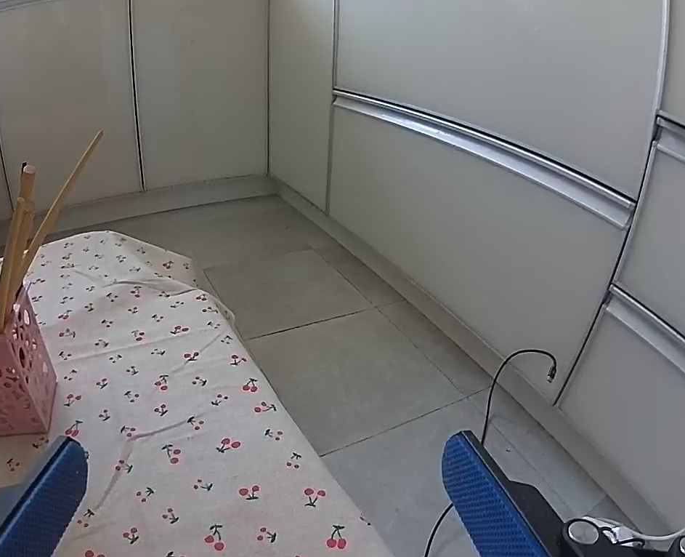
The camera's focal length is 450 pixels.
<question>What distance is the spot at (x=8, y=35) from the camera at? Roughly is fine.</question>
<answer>31 inches</answer>
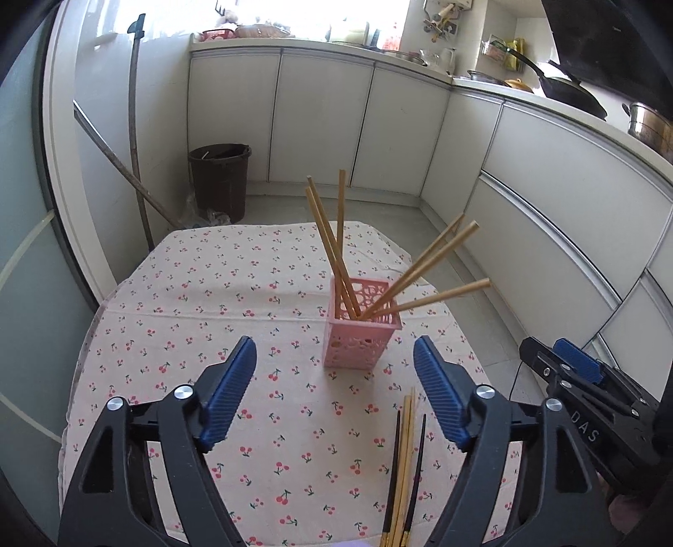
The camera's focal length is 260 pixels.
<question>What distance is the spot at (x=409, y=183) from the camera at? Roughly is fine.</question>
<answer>50 inches</answer>
